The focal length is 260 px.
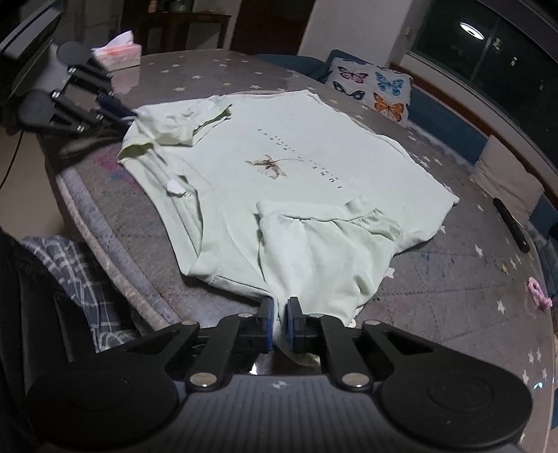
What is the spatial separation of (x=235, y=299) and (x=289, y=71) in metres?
0.746

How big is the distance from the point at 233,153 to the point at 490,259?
0.408 metres

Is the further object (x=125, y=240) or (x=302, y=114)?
(x=302, y=114)

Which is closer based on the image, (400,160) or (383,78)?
(400,160)

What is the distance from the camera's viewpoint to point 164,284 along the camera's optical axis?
16.4cm

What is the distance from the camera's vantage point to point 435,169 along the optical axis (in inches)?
17.84

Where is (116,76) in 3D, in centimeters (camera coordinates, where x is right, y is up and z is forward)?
(-36.5, 36.8, 40.0)

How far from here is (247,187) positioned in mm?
245

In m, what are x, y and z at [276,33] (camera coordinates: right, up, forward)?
(-0.028, 2.042, 1.934)

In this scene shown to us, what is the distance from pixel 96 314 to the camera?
22.0cm

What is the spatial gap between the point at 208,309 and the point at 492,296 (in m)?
0.344

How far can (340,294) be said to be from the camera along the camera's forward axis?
0.543ft

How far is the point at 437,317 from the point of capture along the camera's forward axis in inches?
8.07

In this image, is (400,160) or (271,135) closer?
(271,135)

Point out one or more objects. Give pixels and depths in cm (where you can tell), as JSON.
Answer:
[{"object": "table", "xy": [453, 279], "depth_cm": 24.7}, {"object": "pink hair tie", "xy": [539, 294]}, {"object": "black remote", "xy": [511, 225]}, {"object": "T-shirt", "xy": [314, 167], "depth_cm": 30.3}, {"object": "tissue box", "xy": [117, 52], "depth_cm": 39.1}]

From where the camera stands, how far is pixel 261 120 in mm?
362

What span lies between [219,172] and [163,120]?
0.118m

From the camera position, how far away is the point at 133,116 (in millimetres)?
248
